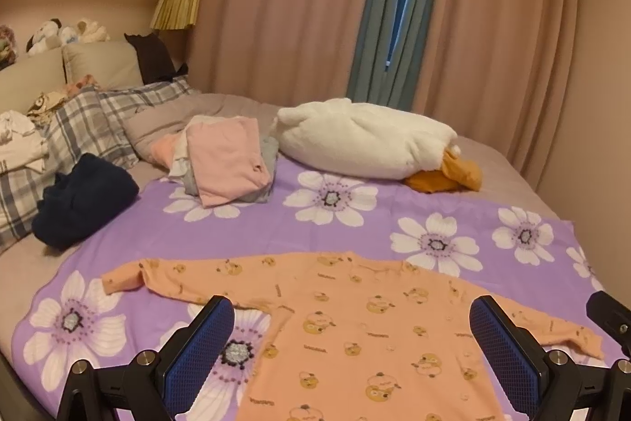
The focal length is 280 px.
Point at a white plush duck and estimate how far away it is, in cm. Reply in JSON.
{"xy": [364, 141], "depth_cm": 70.5}
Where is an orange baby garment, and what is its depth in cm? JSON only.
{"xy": [355, 342], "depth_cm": 36.4}
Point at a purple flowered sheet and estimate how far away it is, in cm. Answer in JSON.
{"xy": [355, 219], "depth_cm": 68.0}
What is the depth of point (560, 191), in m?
1.217
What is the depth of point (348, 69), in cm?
139.7
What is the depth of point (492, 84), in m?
1.202
